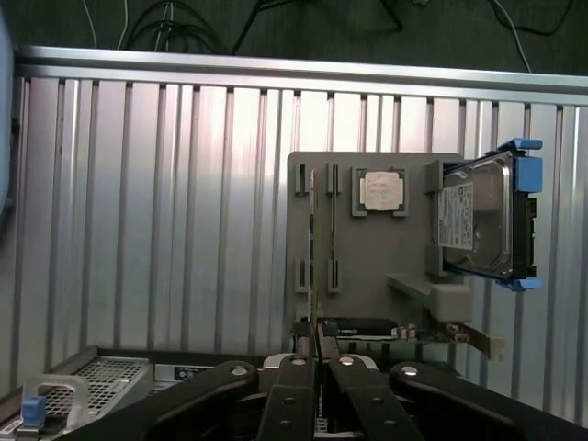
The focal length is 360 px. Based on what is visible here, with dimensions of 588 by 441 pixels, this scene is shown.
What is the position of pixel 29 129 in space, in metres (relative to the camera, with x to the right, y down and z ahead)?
(-0.312, -0.114, 0.423)

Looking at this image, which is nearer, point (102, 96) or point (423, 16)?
point (102, 96)

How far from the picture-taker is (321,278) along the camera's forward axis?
0.415 metres

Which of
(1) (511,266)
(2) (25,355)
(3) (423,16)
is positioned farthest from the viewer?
(3) (423,16)

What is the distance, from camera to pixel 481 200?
0.310 m

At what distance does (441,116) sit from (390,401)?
417 mm

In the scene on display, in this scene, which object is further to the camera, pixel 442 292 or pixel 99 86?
pixel 99 86

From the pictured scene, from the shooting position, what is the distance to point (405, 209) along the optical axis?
41.0cm

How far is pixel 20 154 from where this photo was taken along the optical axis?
1.384 feet

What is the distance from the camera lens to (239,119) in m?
0.428

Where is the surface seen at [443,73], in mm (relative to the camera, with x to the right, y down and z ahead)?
(181, -183, 431)

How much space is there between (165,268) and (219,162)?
14.0 centimetres

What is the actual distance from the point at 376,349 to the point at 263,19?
124.6 cm

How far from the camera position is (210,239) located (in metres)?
0.424

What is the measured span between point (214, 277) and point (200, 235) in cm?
5.2

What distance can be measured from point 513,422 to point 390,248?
348 millimetres

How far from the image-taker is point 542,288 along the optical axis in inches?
16.99

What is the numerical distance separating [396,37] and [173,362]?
131.5 cm

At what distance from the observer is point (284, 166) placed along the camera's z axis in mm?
427

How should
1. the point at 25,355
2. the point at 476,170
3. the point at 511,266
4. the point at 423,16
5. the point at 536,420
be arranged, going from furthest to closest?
the point at 423,16, the point at 25,355, the point at 476,170, the point at 511,266, the point at 536,420

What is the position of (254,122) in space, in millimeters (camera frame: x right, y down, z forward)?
(-45, -121, 428)

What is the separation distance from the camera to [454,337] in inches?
13.61

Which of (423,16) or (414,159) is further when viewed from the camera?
(423,16)
